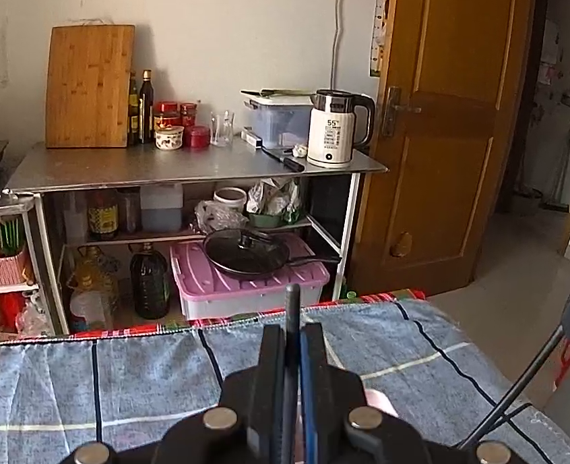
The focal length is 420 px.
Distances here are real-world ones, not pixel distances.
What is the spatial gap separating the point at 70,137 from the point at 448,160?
148.4cm

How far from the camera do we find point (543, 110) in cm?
304.0

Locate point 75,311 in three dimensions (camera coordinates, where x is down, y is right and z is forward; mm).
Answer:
(287, -753, 1336)

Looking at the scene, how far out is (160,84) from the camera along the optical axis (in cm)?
141.4

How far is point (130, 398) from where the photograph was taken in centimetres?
45.9

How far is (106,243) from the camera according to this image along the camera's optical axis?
4.647 ft

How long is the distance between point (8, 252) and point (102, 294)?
46.4cm

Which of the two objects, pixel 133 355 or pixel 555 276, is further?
pixel 555 276

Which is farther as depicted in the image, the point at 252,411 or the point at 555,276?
the point at 555,276

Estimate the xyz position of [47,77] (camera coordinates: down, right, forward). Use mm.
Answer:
(-537, -834, 1210)

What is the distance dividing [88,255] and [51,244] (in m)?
0.346

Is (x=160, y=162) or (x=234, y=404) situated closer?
(x=234, y=404)

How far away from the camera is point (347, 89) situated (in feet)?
5.596

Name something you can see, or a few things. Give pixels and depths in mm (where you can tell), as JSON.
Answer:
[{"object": "black chopstick", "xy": [289, 413]}, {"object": "plaid table", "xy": [40, 413], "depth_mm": 407}]

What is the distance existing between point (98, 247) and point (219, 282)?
513 millimetres

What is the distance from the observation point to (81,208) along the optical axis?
1.345 metres

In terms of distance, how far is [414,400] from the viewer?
49.5 centimetres

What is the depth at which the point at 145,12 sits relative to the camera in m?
1.280
